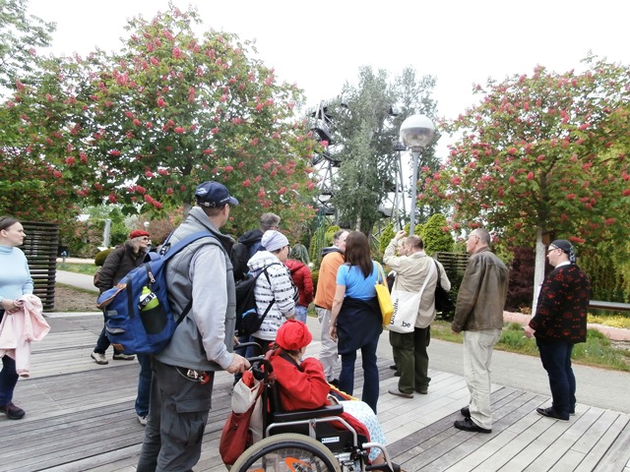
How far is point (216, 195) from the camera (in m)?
2.308
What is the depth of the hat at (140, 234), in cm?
540.0
